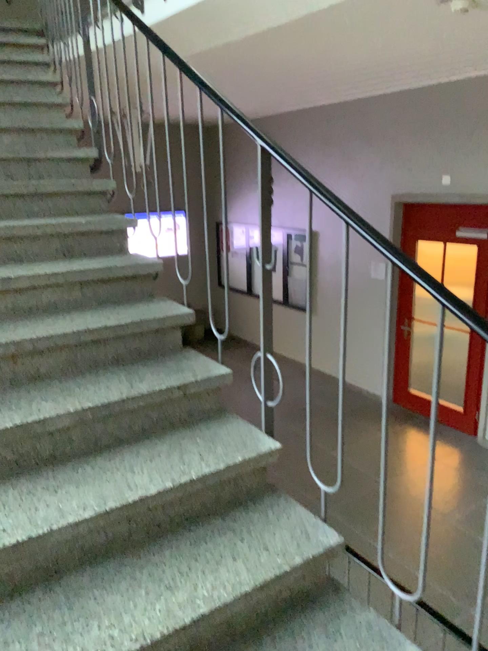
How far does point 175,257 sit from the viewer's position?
7.56 ft

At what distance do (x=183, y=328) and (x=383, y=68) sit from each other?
2.97 meters

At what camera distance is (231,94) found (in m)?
4.67

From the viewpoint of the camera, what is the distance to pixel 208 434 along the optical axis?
1806mm

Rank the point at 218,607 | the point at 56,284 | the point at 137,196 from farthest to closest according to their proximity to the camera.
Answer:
1. the point at 137,196
2. the point at 56,284
3. the point at 218,607

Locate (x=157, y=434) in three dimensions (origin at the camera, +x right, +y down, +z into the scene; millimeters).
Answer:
(-283, 386, 1795)

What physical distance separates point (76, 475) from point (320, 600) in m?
0.78

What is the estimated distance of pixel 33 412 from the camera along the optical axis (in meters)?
1.64

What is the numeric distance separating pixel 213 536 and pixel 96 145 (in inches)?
87.1

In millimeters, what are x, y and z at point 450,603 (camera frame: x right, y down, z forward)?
(1369, 1880, 3586)

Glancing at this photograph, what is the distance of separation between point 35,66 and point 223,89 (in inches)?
58.6

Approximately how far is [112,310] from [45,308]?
0.83 feet

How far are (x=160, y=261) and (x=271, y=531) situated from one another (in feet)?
3.92

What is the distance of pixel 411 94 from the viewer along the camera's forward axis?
15.9 feet

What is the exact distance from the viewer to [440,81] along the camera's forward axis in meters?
4.61

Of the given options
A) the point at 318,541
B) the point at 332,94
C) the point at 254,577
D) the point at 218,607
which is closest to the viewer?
the point at 218,607

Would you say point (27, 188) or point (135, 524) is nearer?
point (135, 524)

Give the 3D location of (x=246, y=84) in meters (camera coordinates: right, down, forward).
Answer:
(0.03, -1.90, 4.41)

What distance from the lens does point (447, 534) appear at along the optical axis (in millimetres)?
4164

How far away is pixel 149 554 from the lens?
1.48 m

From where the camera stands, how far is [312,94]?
4.83 meters

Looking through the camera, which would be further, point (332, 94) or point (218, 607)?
point (332, 94)
